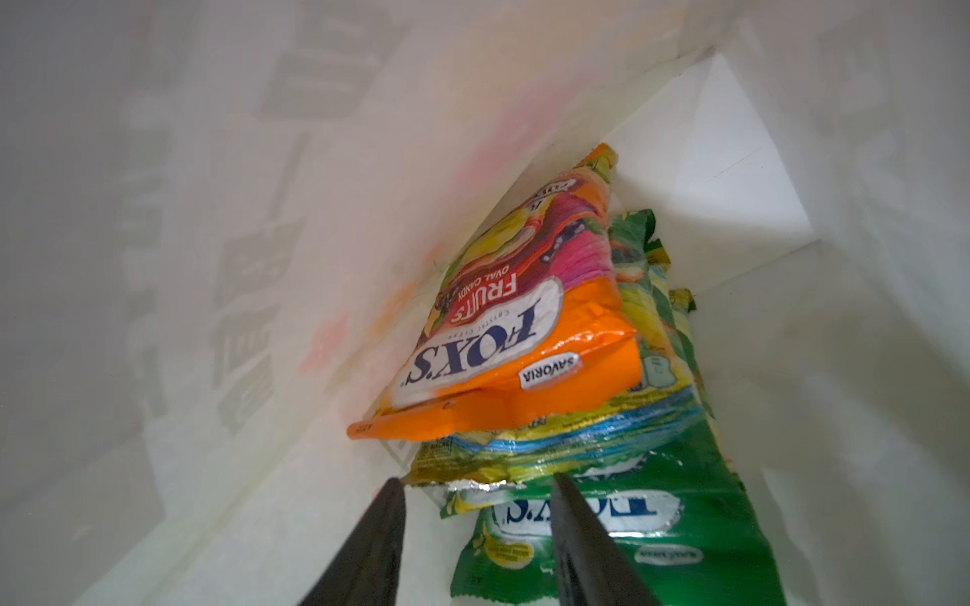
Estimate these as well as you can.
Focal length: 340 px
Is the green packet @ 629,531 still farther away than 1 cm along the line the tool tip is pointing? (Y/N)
Y

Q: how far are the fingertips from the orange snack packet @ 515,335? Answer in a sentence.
The straight-line distance between the gripper tips and the orange snack packet @ 515,335 is 6.2 cm.

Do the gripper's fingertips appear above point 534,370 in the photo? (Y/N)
N.

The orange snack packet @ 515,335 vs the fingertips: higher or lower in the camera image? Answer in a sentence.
The orange snack packet @ 515,335 is higher in the camera image.

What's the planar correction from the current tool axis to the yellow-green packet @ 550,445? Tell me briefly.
Go 3.1 cm to the right and 2.5 cm down.

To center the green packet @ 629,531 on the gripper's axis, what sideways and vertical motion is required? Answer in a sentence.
In the wrist camera view, aligning the jaws with the green packet @ 629,531 takes a move of 6.4 cm to the right and 5.4 cm down.

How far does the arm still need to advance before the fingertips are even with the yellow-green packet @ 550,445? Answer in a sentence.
The approach-axis offset between the TCP and the yellow-green packet @ 550,445 is 3.7 cm.

